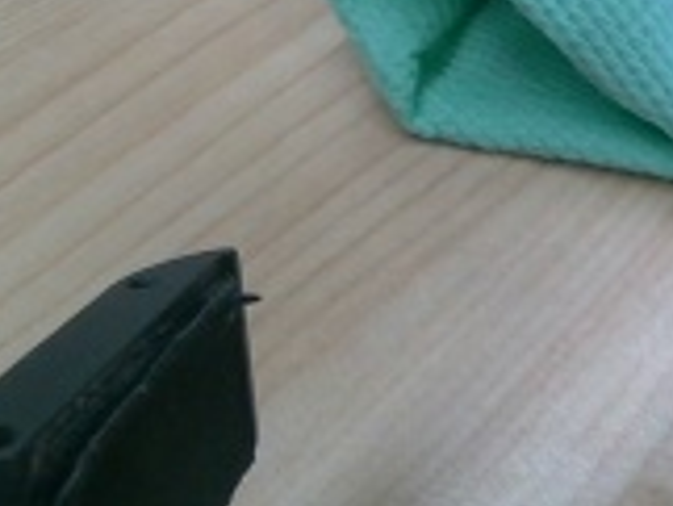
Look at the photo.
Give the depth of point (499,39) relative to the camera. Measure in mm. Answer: I'd say 155 millimeters.
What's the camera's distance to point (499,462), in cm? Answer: About 12.6 centimeters from the camera.
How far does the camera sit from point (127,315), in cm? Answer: That's 8.3 centimeters.
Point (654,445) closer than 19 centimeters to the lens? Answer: Yes.
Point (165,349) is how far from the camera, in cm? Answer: Looks like 8.2 centimeters.
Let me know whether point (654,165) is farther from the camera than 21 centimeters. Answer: No.
